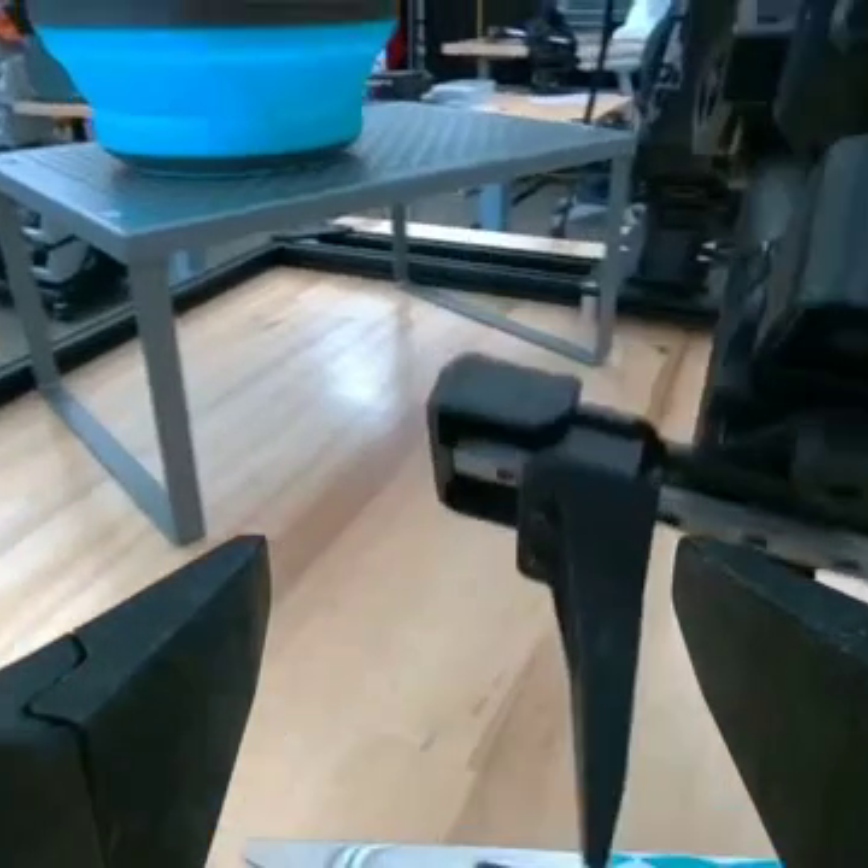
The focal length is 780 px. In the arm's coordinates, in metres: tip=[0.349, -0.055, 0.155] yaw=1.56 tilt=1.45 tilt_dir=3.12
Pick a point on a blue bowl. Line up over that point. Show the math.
Blue bowl: at (215, 97)
Where the gripper would land: below the picture
Error right in the picture ≈ -0.097 m
Error up in the picture ≈ 0.293 m
Picture right, in the arm's axes = (cos(yaw), sin(yaw)) = (cos(1.56), sin(1.56)) = (0.011, 1.000)
Picture up, in the arm's axes = (-sin(yaw), cos(yaw)) = (-1.000, 0.011)
Move = error right * picture right + error up * picture up = -0.097 * (0.011, 1.000) + 0.293 * (-1.000, 0.011) = (-0.294, -0.094) m
New position = tip + move = (0.349, -0.055) + (-0.294, -0.094) = (0.055, -0.149) m
Length of the move = sqrt((-0.294)^2 + (-0.094)^2) = 0.309 m
Already lined up (within 0.02 m)? 0.309 >= 0.02, so no
